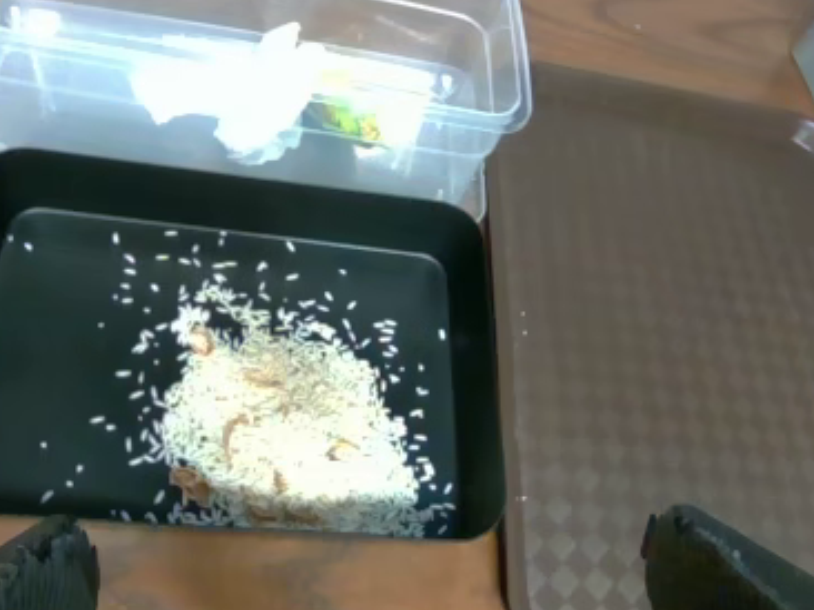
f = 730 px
Q: Is the black tray located at (30, 323) leftwards compared to the claw? Return a boolean.
A: true
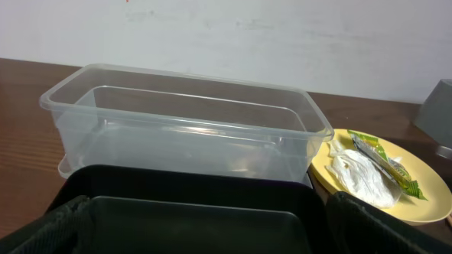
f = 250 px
Q: Is the plate located at (418, 211) leftwards compared to the claw? Return a boolean.
A: false
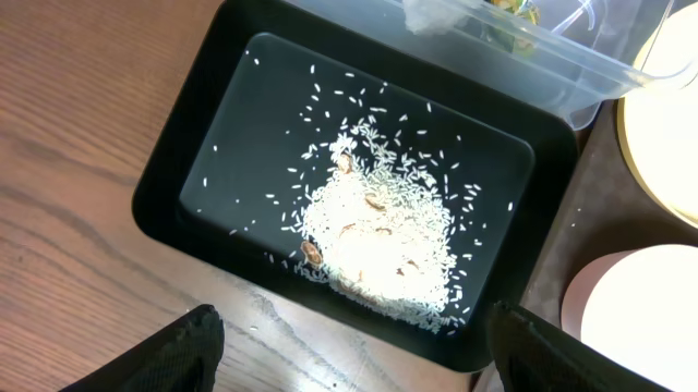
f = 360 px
Q: Is the black tray located at (233, 114) leftwards compared to the claw? Return a boolean.
A: true
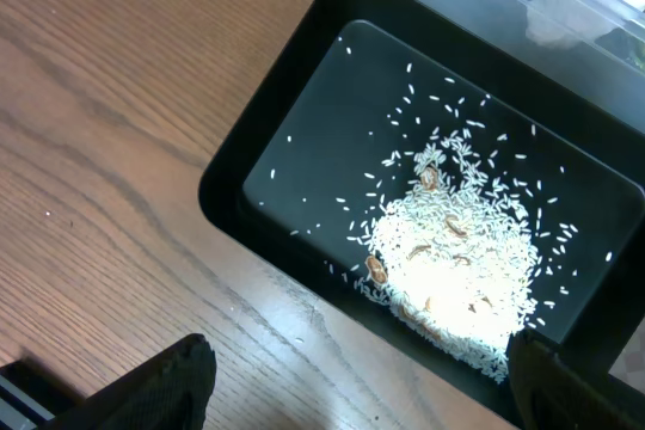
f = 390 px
Q: Is the black tray located at (633, 167) leftwards compared to the claw? Return a boolean.
A: false
